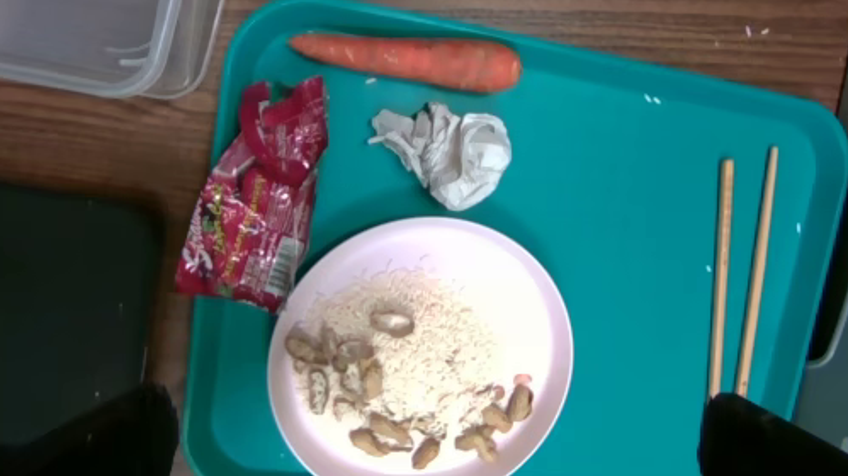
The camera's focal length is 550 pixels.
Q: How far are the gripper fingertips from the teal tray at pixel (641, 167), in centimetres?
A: 30.7 centimetres
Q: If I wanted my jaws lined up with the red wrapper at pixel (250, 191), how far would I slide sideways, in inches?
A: left by 4.0 inches
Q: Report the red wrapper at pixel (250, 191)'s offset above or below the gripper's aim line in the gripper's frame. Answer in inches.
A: down by 1.8 inches
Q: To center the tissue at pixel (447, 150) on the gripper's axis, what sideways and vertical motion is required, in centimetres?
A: right by 0.5 centimetres and down by 2.8 centimetres
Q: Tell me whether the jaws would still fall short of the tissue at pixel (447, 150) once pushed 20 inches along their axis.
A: nope
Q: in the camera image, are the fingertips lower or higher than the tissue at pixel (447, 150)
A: lower
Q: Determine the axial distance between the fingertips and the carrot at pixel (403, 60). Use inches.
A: 9.5 inches
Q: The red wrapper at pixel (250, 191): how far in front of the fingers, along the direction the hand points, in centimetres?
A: 20.4 centimetres
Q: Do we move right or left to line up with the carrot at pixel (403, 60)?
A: left
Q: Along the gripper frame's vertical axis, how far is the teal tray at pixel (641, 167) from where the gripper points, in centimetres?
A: down by 5.7 centimetres
